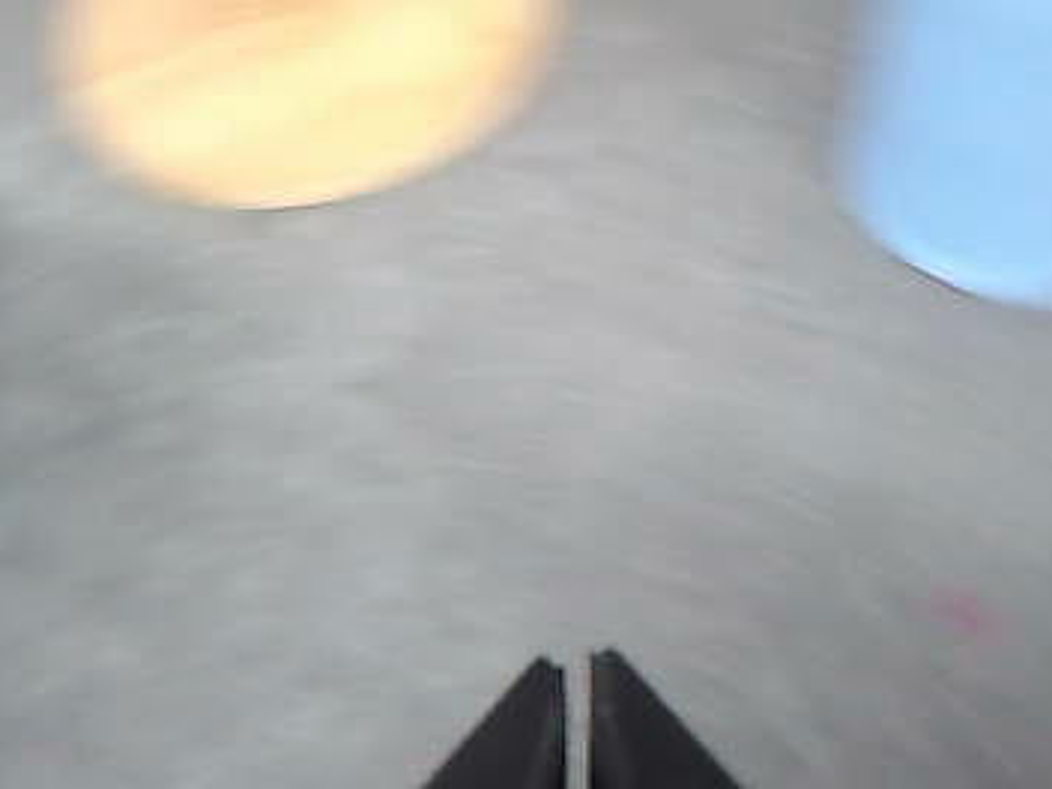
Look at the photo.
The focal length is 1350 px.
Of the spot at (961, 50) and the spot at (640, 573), the spot at (961, 50) is higher.
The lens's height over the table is 29 centimetres.
